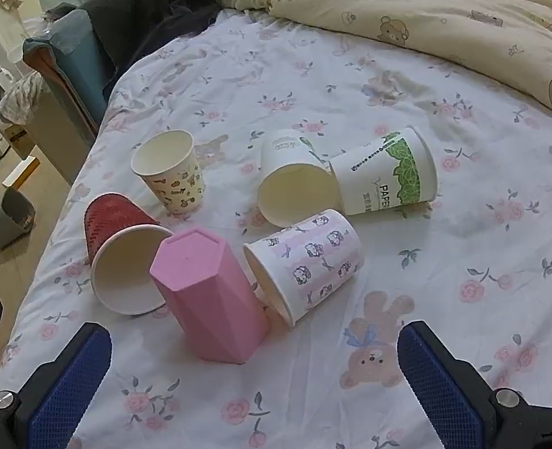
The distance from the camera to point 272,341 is 26 centimeters.
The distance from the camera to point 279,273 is 23 centimeters.
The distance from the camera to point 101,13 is 61 centimeters.
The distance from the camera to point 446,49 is 41 centimeters.
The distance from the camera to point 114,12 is 66 centimeters.
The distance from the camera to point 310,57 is 54 centimeters.
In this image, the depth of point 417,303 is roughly 25 centimeters.
